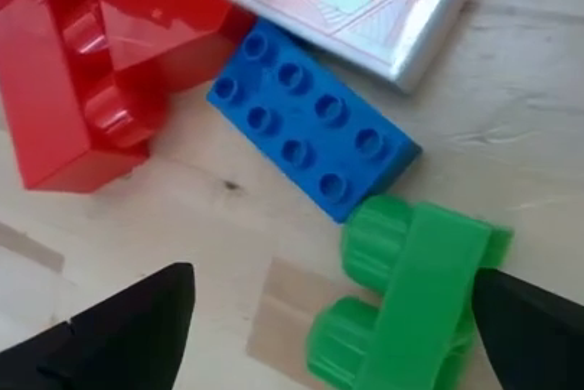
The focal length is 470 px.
Q1. In the frame, is the blue brick at (312,116) to the right or to the left of the green brick at (411,321)?
A1. Left

Q2. The green brick at (411,321) stays where it is. Does the blue brick at (312,116) need to move up or down in the image to get there?
A2. Down

Q3. Does 26 mm of forward motion overshoot the blue brick at (312,116), in terms of where the gripper's fingertips end up? Yes or no?
A3. No

